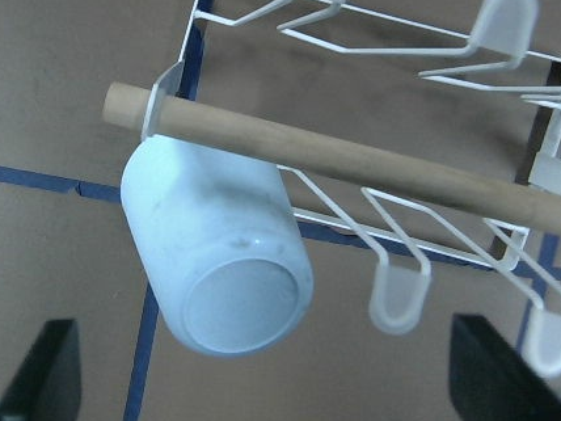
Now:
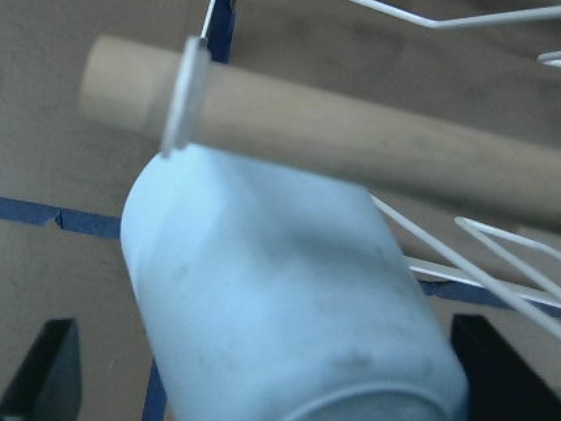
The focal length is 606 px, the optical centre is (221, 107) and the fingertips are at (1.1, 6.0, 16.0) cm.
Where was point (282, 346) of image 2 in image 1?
[205, 238]
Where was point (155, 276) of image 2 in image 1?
[141, 209]
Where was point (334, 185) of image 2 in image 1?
[247, 159]
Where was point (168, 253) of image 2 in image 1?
[149, 197]
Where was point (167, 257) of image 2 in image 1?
[148, 199]
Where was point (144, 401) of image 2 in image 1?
[141, 317]
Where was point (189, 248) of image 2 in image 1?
[161, 194]
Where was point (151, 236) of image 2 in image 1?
[139, 187]
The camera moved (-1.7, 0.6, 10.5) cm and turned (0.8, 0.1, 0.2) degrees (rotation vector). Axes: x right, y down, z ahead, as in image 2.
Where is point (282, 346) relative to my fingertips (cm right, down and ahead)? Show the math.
Same point in image 1: (205, 238)
Lens distortion: small
Corrected for the turn = (205, 238) rotated by (-0.8, -0.1, -0.2) degrees = (204, 247)
Parallax in y = 247 - 346 = -99 px
Pixels from centre = 247 - 107 = 140 px
Depth = (focal length * move down - pixels from centre * move ahead) / parallax = (606 * 0.6 - 140 * 10.5) / (-99) = (363.6 - 1470) / (-99) = -1106.4 / (-99) = 11.2 cm
Right of the camera = (x - centre x) * depth / focal length = (282 - 221) * 11.2 / 606 = 1.1 cm
Down from the camera = (y - centre y) * depth / focal length = (346 - 107) * 11.2 / 606 = 4.4 cm
From the fingertips = (right, down, depth) - fingertips = (1.1, 4.4, 11.2) - (1.1, 6.0, 16.0) = (0.0, -1.6, -4.8) cm
If I closed now, would that point be between the fingertips? no
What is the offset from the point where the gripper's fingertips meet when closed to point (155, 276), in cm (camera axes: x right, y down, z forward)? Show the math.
Same point in image 1: (141, 209)
Lens distortion: small
Corrected for the turn = (141, 209) rotated by (-0.8, -0.1, -0.2) degrees = (140, 218)
Parallax in y = 218 - 276 = -58 px
Pixels from centre = 218 - 107 = 111 px
Depth = (focal length * move down - pixels from centre * move ahead) / parallax = (606 * 0.6 - 111 * 10.5) / (-58) = (363.6 - 1165.5) / (-58) = -801.9 / (-58) = 13.8 cm
Right of the camera = (x - centre x) * depth / focal length = (155 - 221) * 13.8 / 606 = -1.5 cm
Down from the camera = (y - centre y) * depth / focal length = (276 - 107) * 13.8 / 606 = 3.8 cm
From the fingertips = (right, down, depth) - fingertips = (-1.5, 3.8, 13.8) - (1.1, 6.0, 16.0) = (-2.6, -2.2, -2.2) cm
If I closed now, would that point be between the fingertips? no
